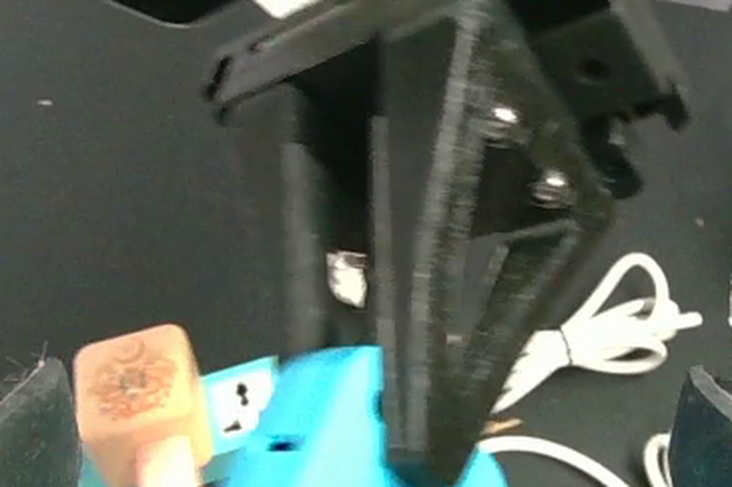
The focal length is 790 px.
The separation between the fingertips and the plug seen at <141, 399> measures 318 mm.
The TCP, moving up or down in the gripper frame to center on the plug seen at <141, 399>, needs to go 204 mm down.
